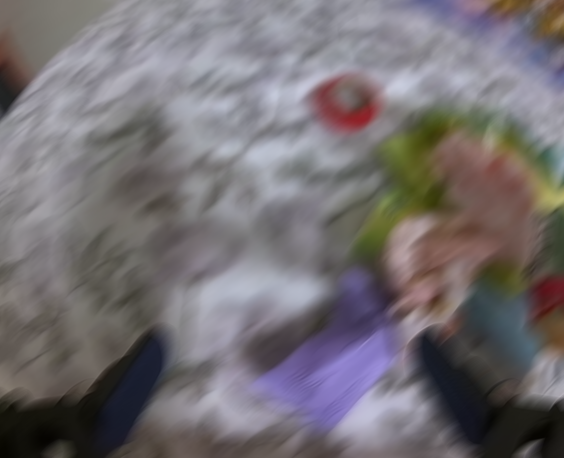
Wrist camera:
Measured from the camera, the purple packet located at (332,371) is one hundred forty-four millimetres away.
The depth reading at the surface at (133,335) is one hundred seventy-four millimetres.
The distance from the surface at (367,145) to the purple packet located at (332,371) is one hundred seventy-seven millimetres.
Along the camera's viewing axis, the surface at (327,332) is one hundred sixty-four millimetres out.
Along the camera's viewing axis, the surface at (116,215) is two hundred six millimetres out.
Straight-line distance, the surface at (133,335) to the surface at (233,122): one hundred eighty-nine millimetres.
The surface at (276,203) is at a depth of two hundred nine millimetres.
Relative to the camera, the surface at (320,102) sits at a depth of two hundred thirty-three millimetres.
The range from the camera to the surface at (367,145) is two hundred twenty-nine millimetres.
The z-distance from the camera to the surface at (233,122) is two hundred thirty-seven millimetres.
